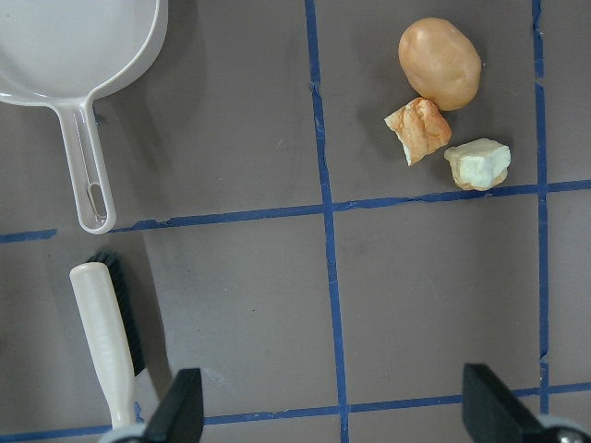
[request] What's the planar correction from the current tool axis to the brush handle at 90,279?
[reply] left 224 millimeters, down 28 millimeters
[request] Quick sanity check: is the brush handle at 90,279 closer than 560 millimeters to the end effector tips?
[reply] yes
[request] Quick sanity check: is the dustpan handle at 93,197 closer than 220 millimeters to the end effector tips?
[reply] no
